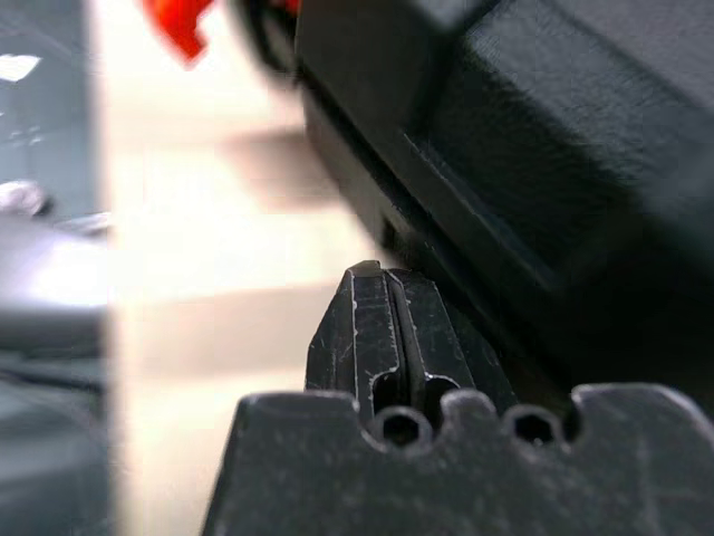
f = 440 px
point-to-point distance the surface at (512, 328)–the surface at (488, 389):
1.5 centimetres
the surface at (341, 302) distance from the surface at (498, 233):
2.7 centimetres
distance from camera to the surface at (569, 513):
4.1 centimetres
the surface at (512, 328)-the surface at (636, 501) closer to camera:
The surface at (636, 501)
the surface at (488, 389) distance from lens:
6.0 centimetres
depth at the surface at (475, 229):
7.2 centimetres
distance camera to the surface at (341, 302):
7.4 centimetres
